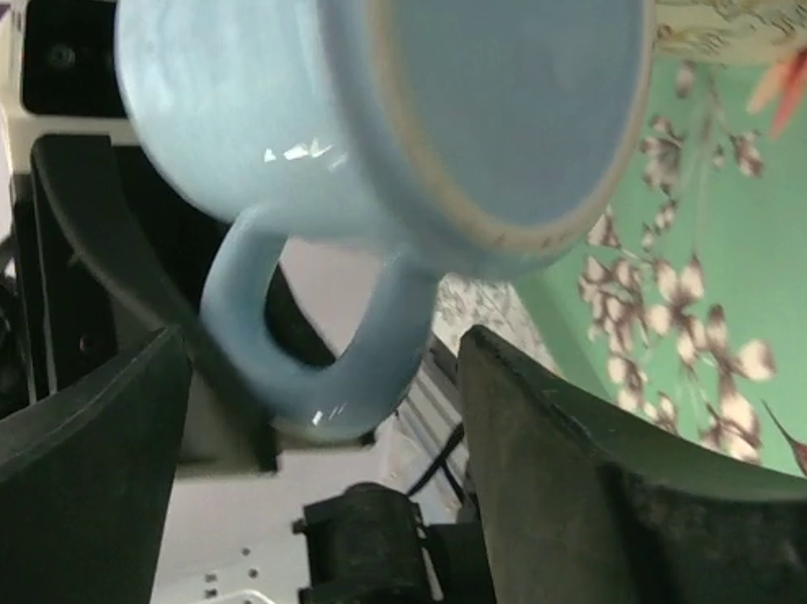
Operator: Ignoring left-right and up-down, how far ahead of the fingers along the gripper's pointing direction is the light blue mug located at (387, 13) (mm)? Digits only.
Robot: 7
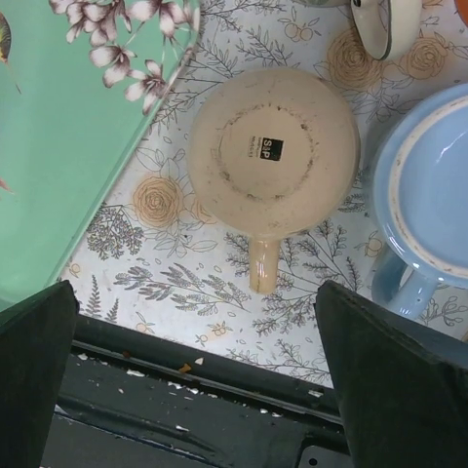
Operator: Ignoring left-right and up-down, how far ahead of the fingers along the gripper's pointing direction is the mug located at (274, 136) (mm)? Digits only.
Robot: 95
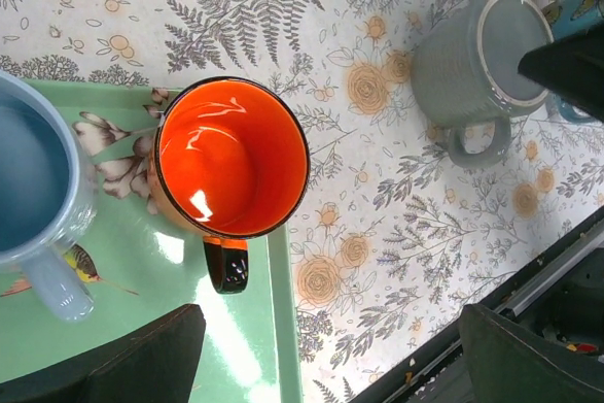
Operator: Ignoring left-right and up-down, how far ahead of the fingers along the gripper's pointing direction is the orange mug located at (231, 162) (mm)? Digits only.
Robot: 176
